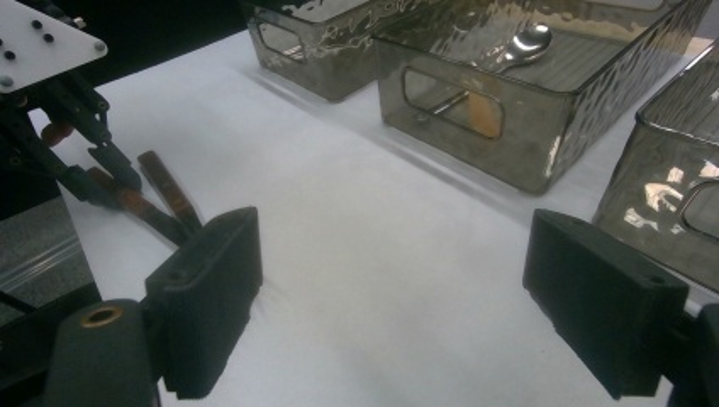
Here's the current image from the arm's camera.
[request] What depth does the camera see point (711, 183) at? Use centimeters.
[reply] I'd estimate 15.7 centimeters.
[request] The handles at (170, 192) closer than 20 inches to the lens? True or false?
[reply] true
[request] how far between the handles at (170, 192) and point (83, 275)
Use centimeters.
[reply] ~104.0 centimeters
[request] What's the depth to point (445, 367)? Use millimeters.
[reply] Depth: 176 millimeters.
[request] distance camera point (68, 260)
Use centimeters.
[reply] 111.4 centimeters, roughly.
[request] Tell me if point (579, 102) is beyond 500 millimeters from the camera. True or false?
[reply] false
